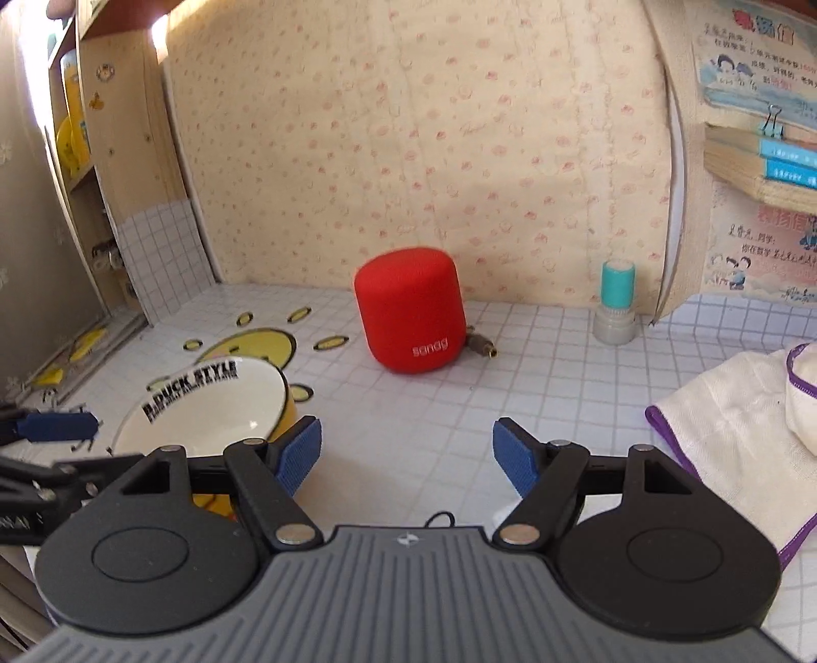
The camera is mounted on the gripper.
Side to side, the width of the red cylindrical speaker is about 7.5 centimetres.
